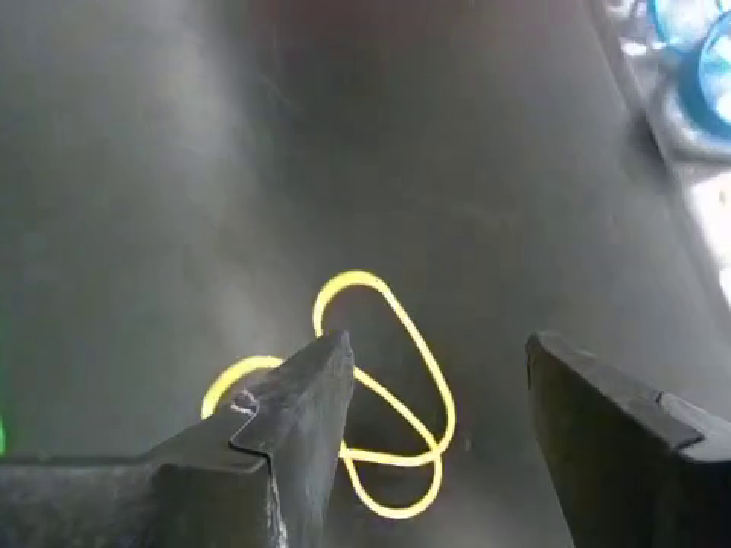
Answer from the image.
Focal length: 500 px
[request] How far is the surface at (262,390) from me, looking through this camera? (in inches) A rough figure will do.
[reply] 3 in
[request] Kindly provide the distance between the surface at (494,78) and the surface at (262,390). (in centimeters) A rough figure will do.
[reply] 18 cm
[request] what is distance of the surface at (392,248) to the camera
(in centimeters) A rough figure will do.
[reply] 18 cm
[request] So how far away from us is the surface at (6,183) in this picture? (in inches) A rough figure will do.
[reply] 8 in
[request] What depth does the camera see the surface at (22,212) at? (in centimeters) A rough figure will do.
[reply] 19 cm
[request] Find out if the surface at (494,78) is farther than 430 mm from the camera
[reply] no
